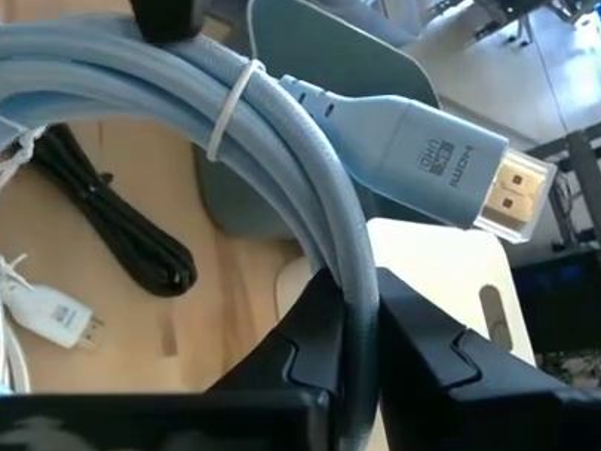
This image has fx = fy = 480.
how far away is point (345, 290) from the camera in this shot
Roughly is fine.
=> It's about 4 in away.
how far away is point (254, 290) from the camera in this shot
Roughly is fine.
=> It's about 12 in away.
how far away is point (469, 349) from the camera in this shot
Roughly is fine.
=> It's about 3 in away.
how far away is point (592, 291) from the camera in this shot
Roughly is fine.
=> It's about 87 in away.
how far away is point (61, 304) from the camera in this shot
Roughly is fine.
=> It's about 9 in away.
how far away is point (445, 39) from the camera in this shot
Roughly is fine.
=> It's about 115 in away.
